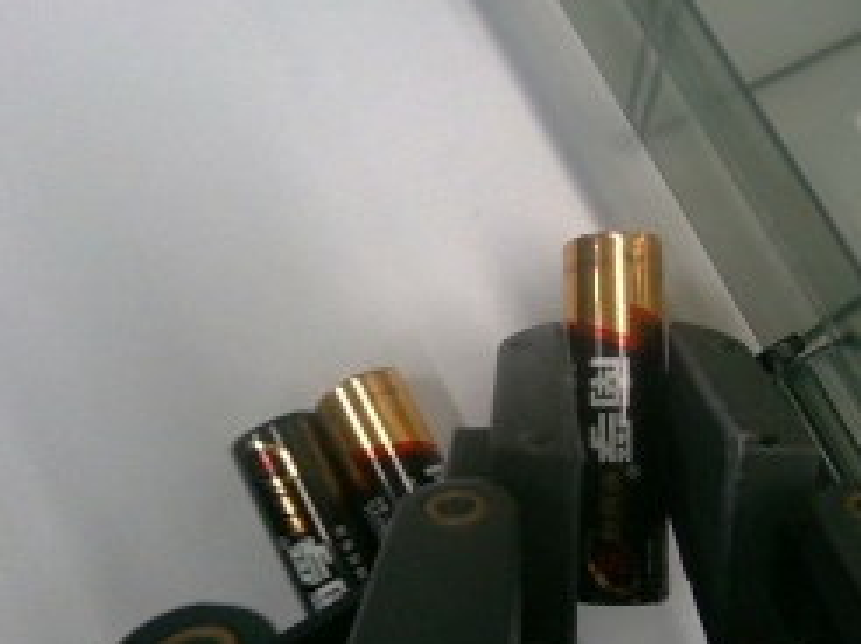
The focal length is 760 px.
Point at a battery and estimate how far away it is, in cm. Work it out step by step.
Pixel: (614, 295)
Edge pixels: (612, 232), (618, 603)
Size in pixels = √((618 - 612)² + (603 - 232)²) = 371 px
True size ≈ 4.4 cm
Distance from the camera = focal length · true size / size in pixels = 760 · 4.4 / 371 = 9.0 cm
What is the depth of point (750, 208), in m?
0.10
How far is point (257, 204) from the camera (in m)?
0.13
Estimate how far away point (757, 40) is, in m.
0.12
